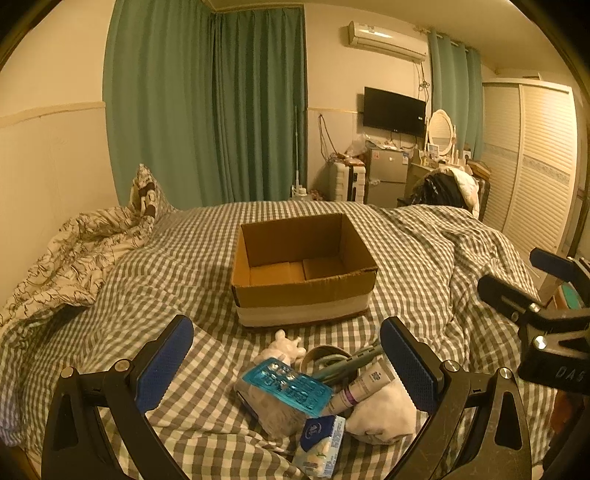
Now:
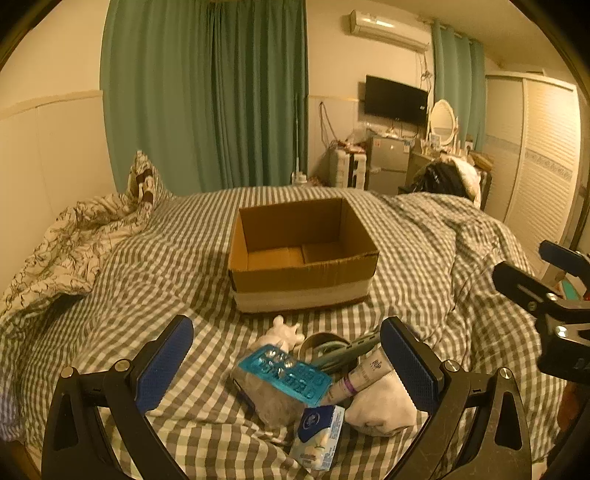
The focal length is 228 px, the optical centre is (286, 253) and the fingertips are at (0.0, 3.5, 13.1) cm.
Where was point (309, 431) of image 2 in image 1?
[311, 440]
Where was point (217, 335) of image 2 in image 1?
[220, 348]
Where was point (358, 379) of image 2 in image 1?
[358, 390]
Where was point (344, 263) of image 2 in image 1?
[344, 278]
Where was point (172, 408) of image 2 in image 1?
[179, 419]
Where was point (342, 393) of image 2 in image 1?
[342, 403]
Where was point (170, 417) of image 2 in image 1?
[176, 427]
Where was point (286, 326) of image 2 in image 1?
[288, 340]
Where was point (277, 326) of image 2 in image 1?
[279, 340]
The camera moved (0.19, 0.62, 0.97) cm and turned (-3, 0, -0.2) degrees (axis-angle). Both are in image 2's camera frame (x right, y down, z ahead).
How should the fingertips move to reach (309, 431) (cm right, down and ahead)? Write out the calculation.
Same point in image 1: (311, 440)
Lens distortion: too large to triangulate
Estimated depth ≈ 17.6 cm
Right of the camera ≈ 2.3 cm
Down from the camera ≈ 17.9 cm
From the fingertips = (right, down, depth) − fingertips = (2.3, 17.9, 17.6) − (0.0, 3.5, 13.1) = (2.3, 14.4, 4.5) cm
Is that point where the fingertips would close? no
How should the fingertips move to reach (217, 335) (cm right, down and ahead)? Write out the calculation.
Same point in image 1: (220, 348)
Lens distortion: small
With the camera's turn undone = (220, 348) rotated by (3, 0, 0.2) degrees = (221, 334)
Disparity in x = 221 − 217 = 4 px, too small to triangulate
Estimated depth ≈ 30.5 cm
Right of the camera ≈ -10.1 cm
Down from the camera ≈ 11.9 cm
From the fingertips = (right, down, depth) − fingertips = (-10.1, 11.9, 30.5) − (0.0, 3.5, 13.1) = (-10.1, 8.4, 17.4) cm
Is that point where the fingertips would close? no
